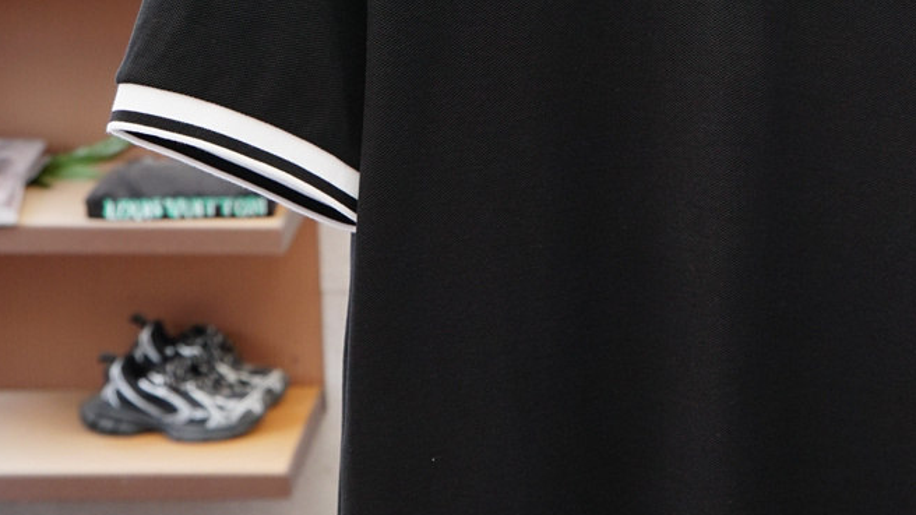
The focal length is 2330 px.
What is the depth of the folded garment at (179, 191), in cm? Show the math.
Opposite edges: (85, 203), (272, 203)
True span ≈ 26.2 cm
Span in pixels = 272 − 85 = 187 px
Distance from the camera = focal length × true span ÷ span in pixels = 2330 × 26.2 ÷ 187 = 326.4 cm
